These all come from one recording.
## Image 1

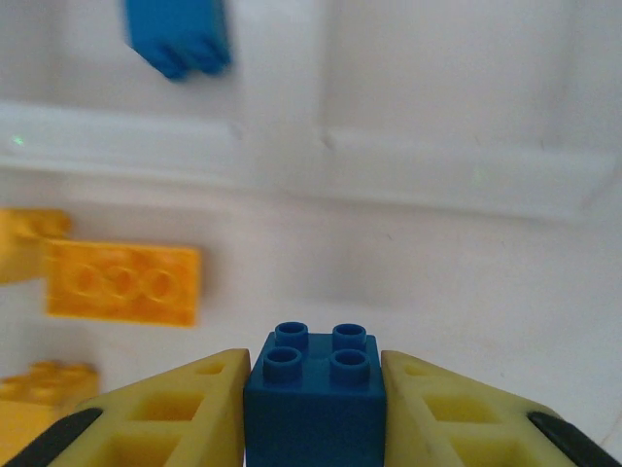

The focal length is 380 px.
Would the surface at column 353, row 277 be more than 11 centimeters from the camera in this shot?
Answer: yep
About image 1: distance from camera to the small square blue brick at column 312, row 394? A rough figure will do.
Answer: 8 centimeters
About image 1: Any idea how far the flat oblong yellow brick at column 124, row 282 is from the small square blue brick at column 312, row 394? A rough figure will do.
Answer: 11 centimeters
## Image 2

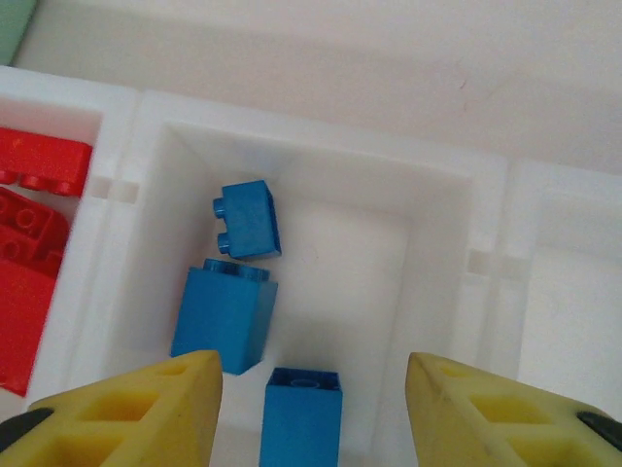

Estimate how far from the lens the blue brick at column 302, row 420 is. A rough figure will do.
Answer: 15 centimeters
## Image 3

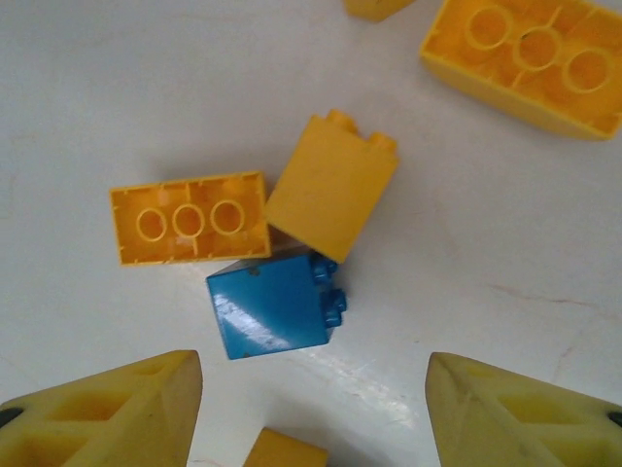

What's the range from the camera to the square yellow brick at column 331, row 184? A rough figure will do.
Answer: 12 centimeters
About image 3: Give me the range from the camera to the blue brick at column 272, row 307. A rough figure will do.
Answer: 13 centimeters
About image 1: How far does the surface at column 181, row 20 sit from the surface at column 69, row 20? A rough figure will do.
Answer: 8 centimeters
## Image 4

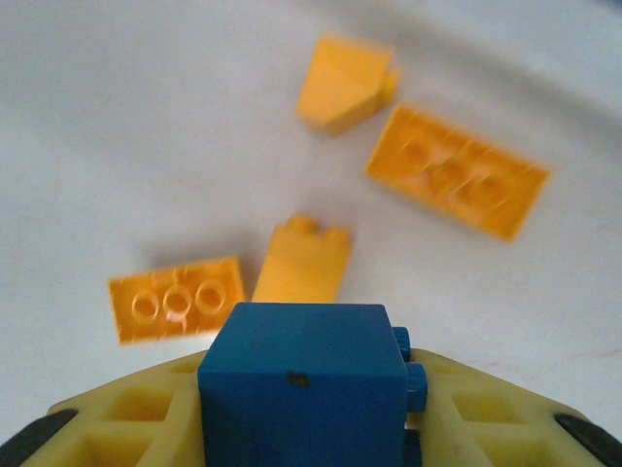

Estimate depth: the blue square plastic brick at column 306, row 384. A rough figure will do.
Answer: 7 centimeters
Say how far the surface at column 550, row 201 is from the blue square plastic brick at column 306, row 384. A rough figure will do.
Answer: 15 centimeters
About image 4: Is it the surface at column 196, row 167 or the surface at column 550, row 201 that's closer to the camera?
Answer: the surface at column 550, row 201
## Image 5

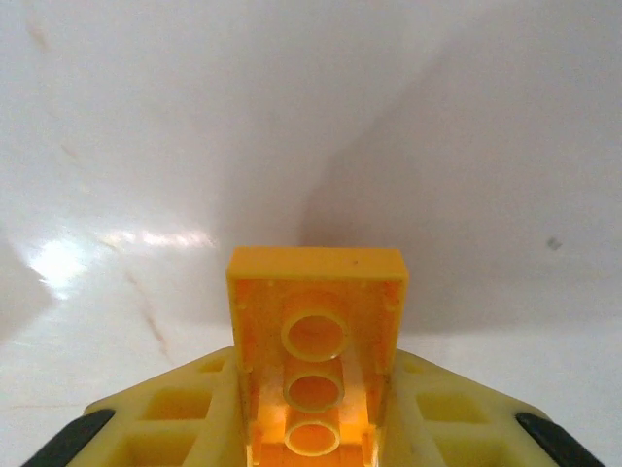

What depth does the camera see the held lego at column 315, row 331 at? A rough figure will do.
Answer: 8 centimeters
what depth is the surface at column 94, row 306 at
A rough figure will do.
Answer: 11 centimeters
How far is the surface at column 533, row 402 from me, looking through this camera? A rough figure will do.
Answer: 11 centimeters
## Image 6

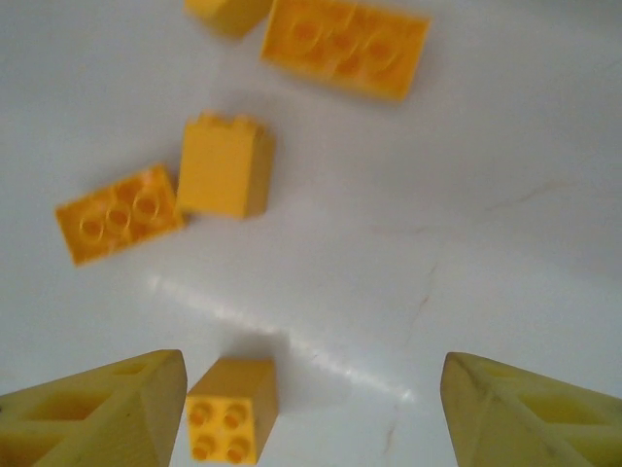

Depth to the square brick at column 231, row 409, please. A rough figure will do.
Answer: 17 centimeters
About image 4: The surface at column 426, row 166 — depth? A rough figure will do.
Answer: 15 centimeters
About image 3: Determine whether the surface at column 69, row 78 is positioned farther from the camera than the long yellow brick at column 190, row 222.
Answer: yep
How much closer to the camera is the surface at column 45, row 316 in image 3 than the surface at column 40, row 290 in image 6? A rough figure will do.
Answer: 3 centimeters
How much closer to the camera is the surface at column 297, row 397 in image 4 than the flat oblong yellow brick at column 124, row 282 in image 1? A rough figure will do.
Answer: 9 centimeters
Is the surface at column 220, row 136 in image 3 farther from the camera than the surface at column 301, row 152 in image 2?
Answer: yep
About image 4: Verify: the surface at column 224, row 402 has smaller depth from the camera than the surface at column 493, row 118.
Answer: yep
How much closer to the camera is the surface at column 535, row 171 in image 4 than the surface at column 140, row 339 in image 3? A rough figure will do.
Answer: 4 centimeters
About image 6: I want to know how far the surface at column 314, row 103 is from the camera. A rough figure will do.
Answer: 18 centimeters
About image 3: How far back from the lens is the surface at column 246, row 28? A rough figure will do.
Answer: 15 centimeters
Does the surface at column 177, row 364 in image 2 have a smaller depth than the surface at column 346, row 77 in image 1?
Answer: yep
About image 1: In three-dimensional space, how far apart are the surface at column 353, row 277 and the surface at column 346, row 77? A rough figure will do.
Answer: 9 centimeters
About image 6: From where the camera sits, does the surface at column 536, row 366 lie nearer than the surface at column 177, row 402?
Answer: nope
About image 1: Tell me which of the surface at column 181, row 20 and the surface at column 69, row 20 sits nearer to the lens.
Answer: the surface at column 181, row 20
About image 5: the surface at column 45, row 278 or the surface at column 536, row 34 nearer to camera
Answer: the surface at column 536, row 34
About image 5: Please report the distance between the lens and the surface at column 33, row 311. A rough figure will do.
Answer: 11 centimeters
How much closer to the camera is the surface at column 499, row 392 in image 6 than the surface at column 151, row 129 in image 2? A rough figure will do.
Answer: 5 centimeters
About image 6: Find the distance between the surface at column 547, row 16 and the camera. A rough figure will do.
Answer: 16 centimeters
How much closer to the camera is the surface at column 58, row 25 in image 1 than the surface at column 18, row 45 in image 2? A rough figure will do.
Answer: 4 centimeters
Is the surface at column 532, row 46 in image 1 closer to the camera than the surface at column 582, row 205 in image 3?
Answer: nope
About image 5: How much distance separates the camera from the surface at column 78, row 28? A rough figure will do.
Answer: 8 centimeters
